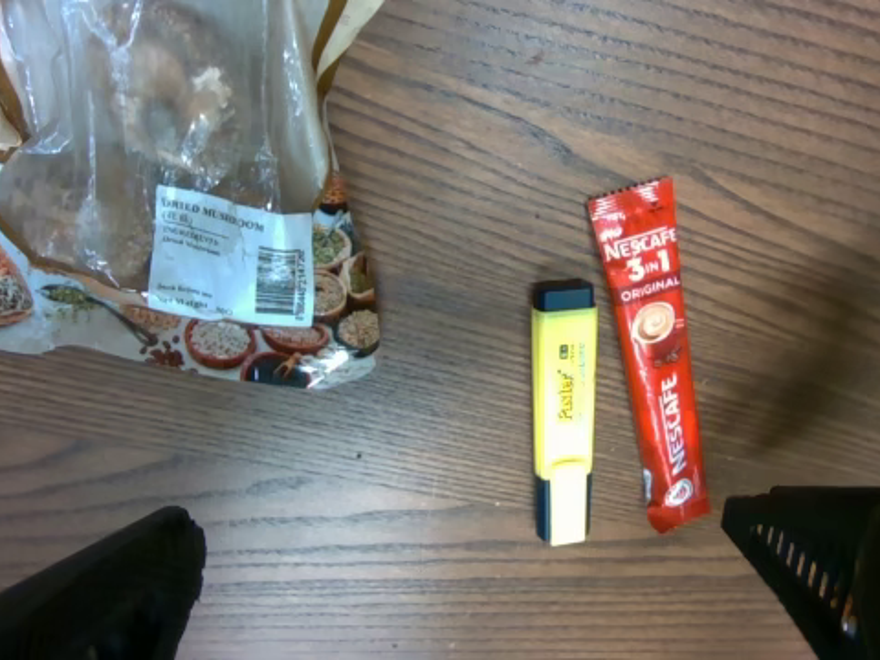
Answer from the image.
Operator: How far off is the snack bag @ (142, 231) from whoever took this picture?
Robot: ~0.174 m.
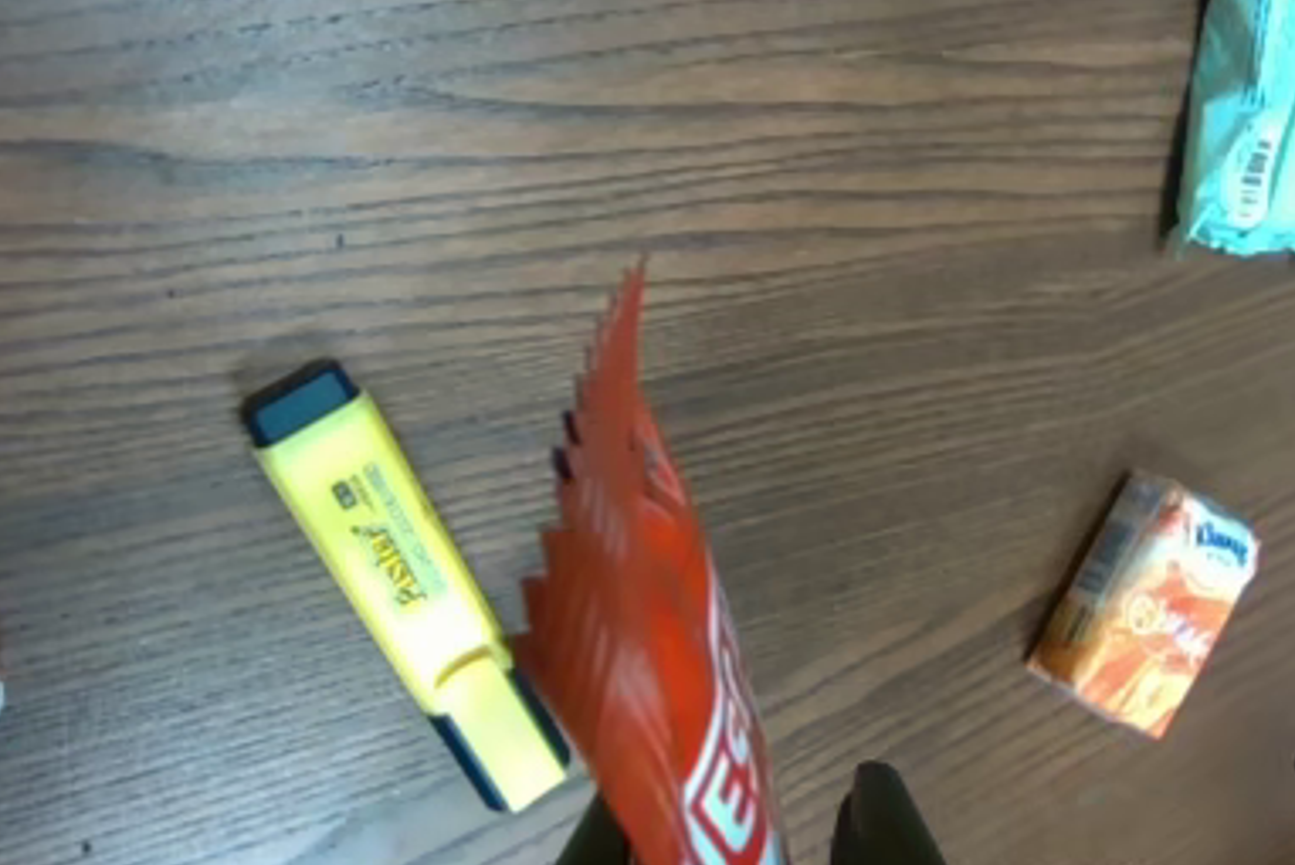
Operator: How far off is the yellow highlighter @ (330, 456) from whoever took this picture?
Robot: ~0.227 m.
